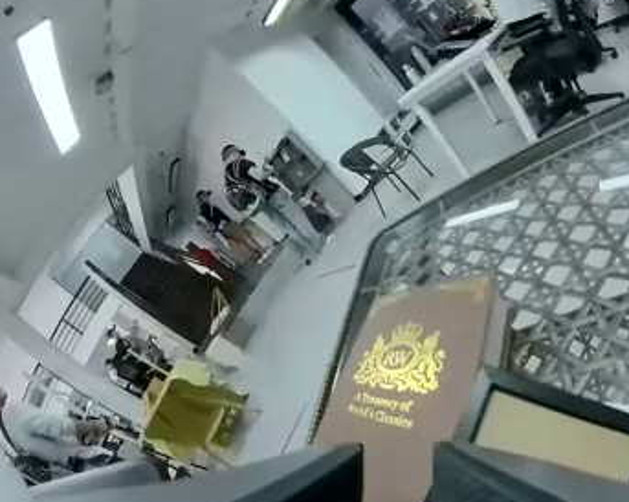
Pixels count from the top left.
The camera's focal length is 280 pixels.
(1) In the actual world, the book seen at (x=408, y=374) is how far from the spot at (x=263, y=422)?
Solution: about 206 cm
(2) Say how far the spot at (x=222, y=354) is from the spot at (x=321, y=292).
Solution: about 154 cm
(3) Give the depth of the spot at (x=321, y=292) relative to the camera.
Solution: about 255 cm
(4) Next, the distance between the spot at (x=219, y=118) and the spot at (x=178, y=284).
Solution: about 302 cm
(5) What's the depth of the book seen at (x=408, y=374) in this frame?
Solution: about 18 cm
(6) Quick one: depth of the spot at (x=222, y=354)?
Solution: about 315 cm
(7) What's the z-distance of the spot at (x=219, y=118) from the camera?
Solution: about 391 cm
